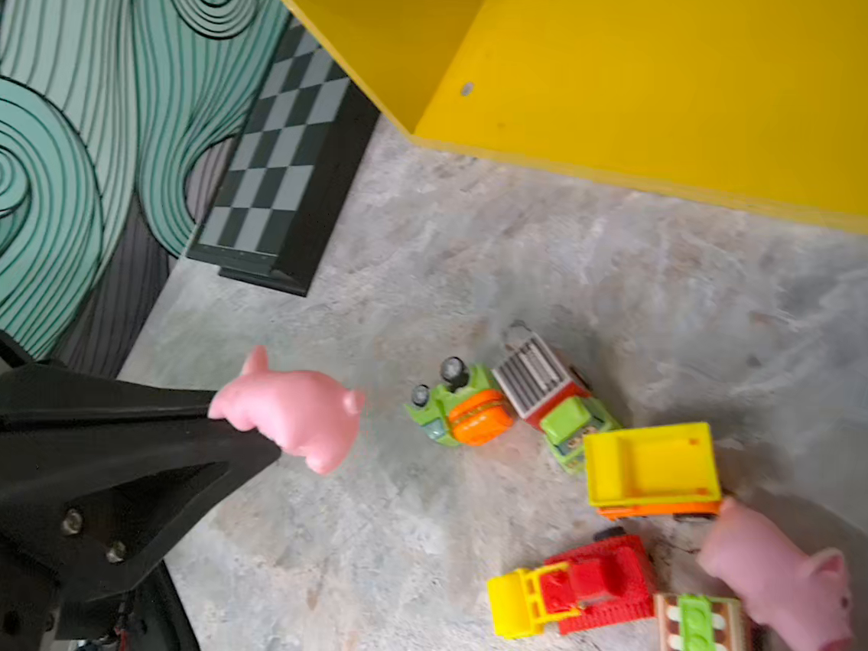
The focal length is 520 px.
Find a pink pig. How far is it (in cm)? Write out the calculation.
Position in the image: (299, 408)
Opposite edges: (235, 379), (354, 440)
Size in the image = √((354 - 235)² + (440 - 379)²) = 134 px
True size ≈ 4.1 cm
Distance from the camera = focal length × true size / size in the image = 520 × 4.1 / 134 = 15.9 cm
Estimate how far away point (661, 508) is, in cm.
18.6
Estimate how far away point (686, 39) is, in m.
0.24
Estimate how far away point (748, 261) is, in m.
0.21
